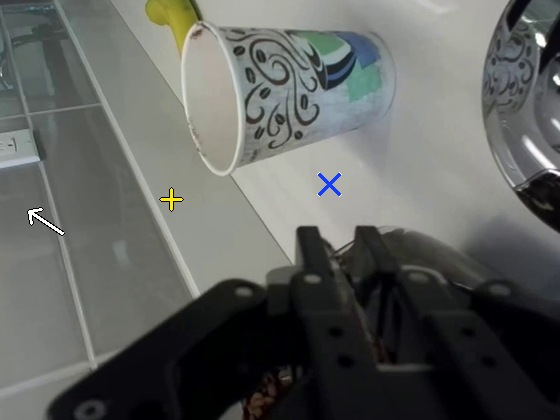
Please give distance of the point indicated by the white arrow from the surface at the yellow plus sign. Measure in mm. Roughly 157 millimeters in a straight line.
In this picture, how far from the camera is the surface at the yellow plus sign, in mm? The camera is 552 millimeters from the surface at the yellow plus sign.
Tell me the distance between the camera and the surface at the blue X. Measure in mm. I'd say 402 millimeters.
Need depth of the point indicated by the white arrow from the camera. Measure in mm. Around 520 millimeters.
